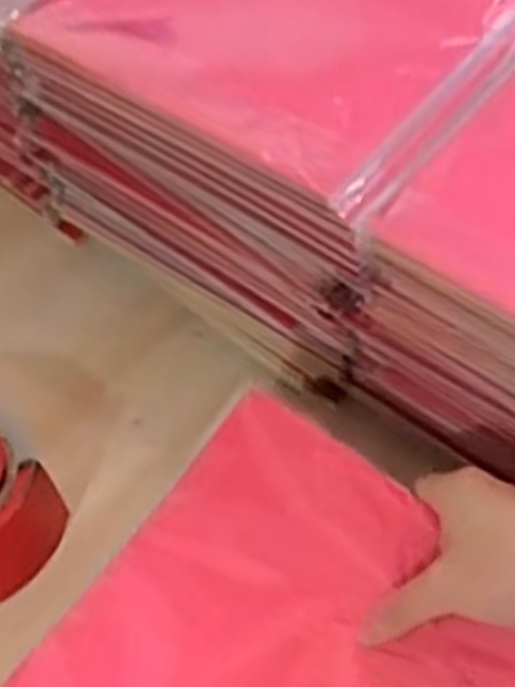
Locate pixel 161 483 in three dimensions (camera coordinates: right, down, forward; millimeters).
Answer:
(-55, 82, 630)

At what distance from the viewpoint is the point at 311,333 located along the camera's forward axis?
0.600 meters

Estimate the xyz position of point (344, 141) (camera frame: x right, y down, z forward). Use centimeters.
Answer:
(4.3, -9.6, 53.7)

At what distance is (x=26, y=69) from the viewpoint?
2.046 feet

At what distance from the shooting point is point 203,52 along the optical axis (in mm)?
587

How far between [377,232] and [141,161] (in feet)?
0.523

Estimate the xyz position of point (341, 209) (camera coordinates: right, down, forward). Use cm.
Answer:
(4.0, -6.2, 51.7)

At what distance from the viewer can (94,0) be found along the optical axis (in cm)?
61.5

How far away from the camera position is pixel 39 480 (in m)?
0.577

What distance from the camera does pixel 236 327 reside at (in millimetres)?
660

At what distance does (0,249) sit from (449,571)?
404 millimetres

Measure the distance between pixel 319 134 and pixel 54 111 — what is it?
0.172m

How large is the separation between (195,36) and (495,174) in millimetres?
180

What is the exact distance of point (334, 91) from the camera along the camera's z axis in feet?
1.846

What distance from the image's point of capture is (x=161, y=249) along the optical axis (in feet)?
2.151

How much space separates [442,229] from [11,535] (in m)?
0.267

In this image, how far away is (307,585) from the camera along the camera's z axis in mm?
500
